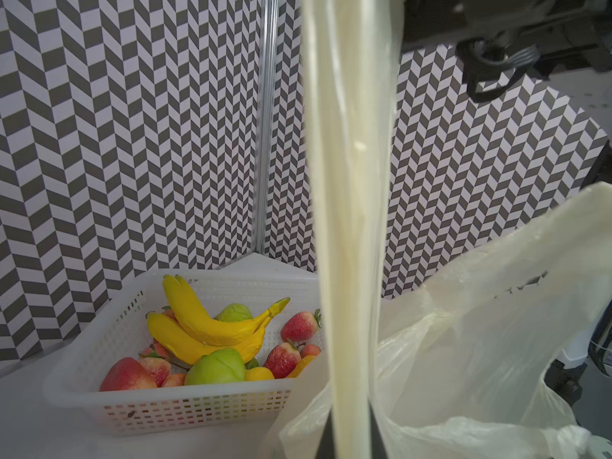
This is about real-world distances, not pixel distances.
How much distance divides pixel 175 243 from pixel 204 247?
0.08m

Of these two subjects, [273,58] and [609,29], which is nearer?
[609,29]

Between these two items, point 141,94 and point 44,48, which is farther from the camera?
point 141,94

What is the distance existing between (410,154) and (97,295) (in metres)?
0.72

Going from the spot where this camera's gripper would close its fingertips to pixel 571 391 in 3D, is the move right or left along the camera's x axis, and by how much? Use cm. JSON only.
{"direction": "right", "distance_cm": 36.2}

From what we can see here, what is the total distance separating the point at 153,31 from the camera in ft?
1.69

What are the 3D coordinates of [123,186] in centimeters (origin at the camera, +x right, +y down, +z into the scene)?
(-32.1, -6.8, 52.9)

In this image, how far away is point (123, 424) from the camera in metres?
0.32

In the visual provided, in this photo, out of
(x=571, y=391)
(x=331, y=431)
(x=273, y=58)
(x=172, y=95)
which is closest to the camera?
(x=331, y=431)

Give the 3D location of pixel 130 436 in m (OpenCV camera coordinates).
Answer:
(-0.219, 0.246, 0.345)

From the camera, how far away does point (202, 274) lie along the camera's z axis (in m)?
0.51

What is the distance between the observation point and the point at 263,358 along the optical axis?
1.510ft

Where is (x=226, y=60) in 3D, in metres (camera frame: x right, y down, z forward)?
(-0.171, -0.357, 0.653)

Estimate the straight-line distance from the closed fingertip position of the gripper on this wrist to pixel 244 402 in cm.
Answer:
29.6

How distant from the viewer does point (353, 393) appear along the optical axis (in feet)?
0.24

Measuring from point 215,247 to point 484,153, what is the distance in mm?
728

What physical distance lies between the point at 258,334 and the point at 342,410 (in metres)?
0.37

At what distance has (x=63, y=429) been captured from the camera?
35.6 centimetres

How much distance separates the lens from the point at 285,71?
0.75 metres

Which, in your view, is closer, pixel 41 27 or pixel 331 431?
pixel 331 431

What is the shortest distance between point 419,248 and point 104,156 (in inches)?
27.24

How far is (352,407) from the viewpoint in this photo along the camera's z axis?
0.07m

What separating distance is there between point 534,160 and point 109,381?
838mm

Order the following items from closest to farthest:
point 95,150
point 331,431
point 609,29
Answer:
point 331,431, point 609,29, point 95,150

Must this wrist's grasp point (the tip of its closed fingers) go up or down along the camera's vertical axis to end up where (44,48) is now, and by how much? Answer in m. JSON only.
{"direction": "up", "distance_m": 0.275}

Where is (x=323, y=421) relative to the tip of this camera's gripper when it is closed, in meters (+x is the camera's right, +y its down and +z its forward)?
(-0.003, 0.047, 0.054)

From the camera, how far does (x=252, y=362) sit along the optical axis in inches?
16.56
